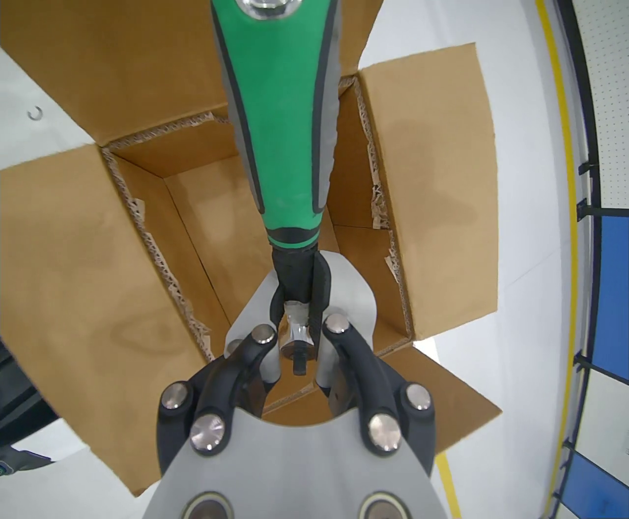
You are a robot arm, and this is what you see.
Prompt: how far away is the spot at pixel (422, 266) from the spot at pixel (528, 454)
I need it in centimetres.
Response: approximately 351.0 centimetres

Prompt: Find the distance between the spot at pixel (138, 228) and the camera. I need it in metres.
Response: approximately 0.194 metres

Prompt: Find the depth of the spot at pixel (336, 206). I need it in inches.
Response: approximately 14.0 inches

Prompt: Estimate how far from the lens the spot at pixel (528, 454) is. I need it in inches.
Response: approximately 87.3 inches

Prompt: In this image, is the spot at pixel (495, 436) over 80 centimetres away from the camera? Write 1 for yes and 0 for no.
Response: 1

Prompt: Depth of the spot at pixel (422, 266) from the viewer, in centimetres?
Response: approximately 27.0 centimetres

